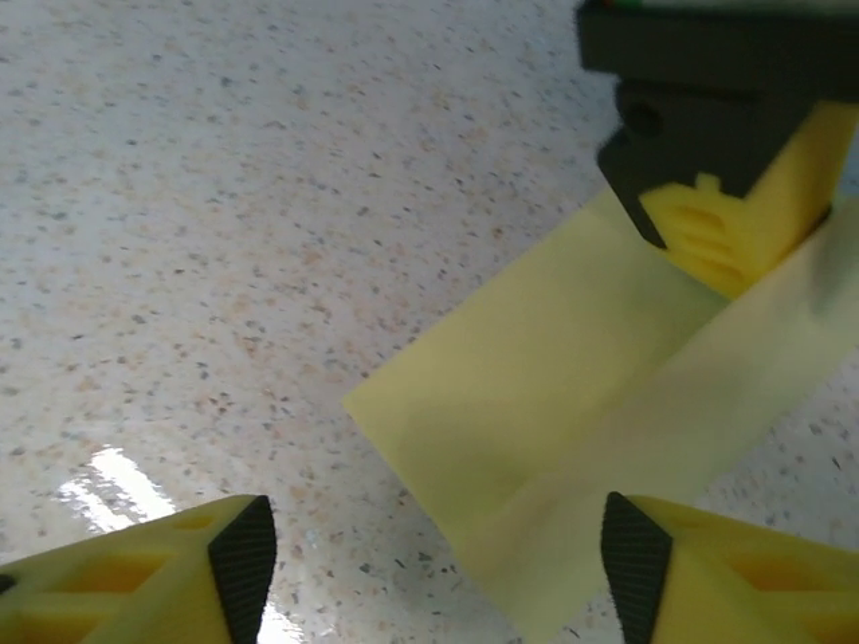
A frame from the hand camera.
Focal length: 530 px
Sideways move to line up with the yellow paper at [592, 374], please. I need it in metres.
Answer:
right by 0.051
